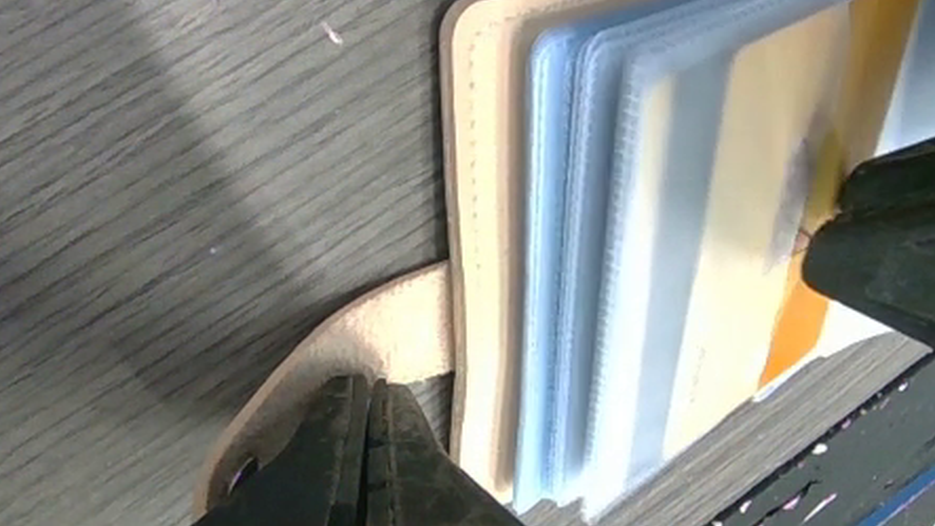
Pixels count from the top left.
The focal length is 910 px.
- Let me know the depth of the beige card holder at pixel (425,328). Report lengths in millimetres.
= 150
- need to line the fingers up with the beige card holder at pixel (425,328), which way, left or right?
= right
